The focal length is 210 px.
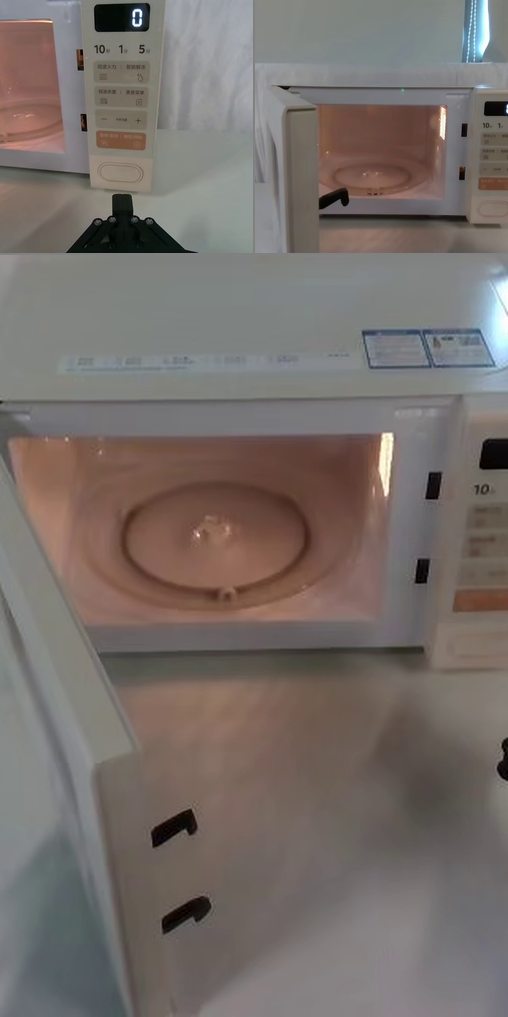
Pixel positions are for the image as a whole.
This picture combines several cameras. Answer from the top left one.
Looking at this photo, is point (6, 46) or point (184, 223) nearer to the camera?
point (184, 223)

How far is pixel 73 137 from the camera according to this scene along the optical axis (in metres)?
0.25

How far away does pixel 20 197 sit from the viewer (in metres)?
0.27

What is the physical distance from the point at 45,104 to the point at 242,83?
1.589 ft

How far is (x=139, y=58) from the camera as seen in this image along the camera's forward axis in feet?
0.69

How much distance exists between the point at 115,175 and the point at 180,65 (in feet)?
1.16

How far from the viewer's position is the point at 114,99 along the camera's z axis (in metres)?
0.23

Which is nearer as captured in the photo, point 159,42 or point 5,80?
point 159,42

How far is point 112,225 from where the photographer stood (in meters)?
0.13

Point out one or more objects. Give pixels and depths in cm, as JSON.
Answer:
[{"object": "wide pill-shaped cream button", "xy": [121, 174], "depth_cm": 26.5}]

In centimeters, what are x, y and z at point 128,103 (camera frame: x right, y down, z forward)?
(0.2, -2.5, 22.8)

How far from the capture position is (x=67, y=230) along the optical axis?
0.23m

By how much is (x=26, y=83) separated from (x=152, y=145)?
45.3cm

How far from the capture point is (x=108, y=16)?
195mm

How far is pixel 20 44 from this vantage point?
1.655 feet

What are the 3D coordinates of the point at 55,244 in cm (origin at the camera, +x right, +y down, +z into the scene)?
(-7.6, 12.6, 21.4)

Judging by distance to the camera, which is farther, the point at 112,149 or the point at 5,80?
the point at 5,80
